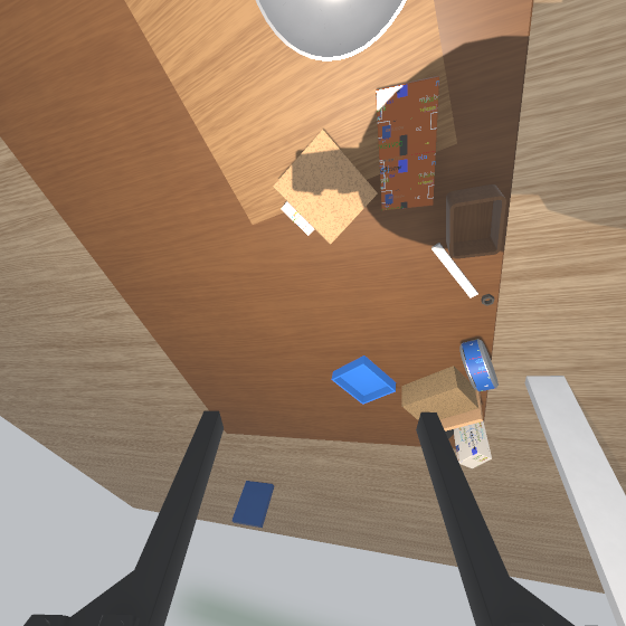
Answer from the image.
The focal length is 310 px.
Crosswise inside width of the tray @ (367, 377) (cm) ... 8.5
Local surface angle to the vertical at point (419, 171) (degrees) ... 90
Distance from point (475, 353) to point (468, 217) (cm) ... 21.8
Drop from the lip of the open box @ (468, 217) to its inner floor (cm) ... 4.0
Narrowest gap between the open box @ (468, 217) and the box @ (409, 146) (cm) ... 1.7
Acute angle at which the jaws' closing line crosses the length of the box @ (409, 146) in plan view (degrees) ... 80
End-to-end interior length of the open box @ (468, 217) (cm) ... 6.8
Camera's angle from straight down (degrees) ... 41
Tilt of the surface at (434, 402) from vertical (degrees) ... 89
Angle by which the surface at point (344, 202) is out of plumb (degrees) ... 60
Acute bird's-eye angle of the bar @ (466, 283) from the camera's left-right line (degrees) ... 45
